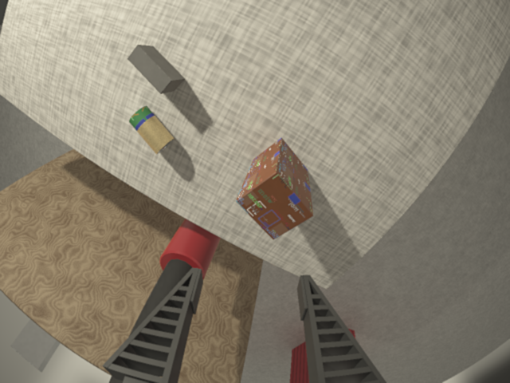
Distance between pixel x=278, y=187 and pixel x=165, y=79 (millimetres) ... 181
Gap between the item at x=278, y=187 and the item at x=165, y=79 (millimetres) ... 140
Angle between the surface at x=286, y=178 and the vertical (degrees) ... 1
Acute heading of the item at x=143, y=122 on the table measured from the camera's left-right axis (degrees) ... 51
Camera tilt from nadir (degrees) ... 29
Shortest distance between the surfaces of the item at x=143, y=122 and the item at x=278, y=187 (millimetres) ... 110
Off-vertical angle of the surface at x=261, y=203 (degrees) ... 90
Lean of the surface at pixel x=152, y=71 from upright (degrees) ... 90
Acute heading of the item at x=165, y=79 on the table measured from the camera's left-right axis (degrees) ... 48
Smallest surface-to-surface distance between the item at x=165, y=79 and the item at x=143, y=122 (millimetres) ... 39
